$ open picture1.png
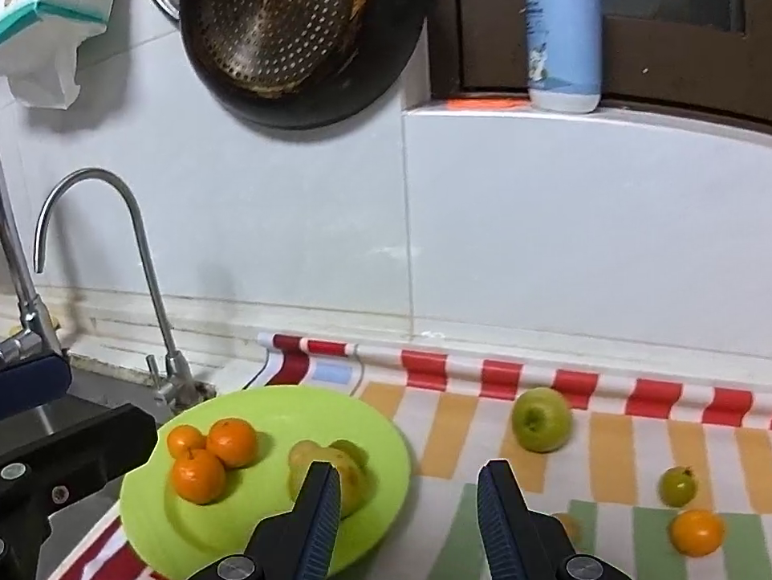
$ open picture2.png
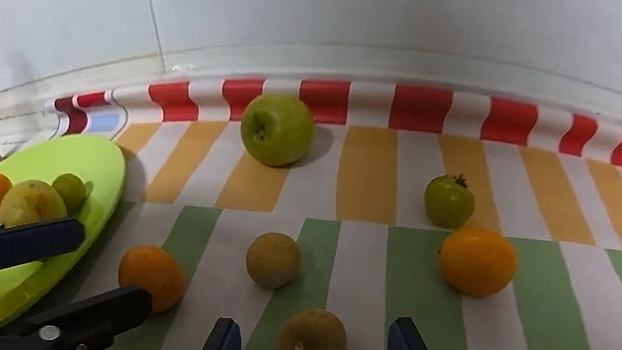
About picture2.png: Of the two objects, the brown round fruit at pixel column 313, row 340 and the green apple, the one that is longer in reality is the green apple.
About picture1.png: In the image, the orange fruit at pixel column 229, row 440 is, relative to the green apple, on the left.
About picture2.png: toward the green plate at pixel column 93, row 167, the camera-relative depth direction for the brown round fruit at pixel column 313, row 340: farther
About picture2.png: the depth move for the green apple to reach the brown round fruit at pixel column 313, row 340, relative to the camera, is closer
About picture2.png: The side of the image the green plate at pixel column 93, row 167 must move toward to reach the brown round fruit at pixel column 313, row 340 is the right.
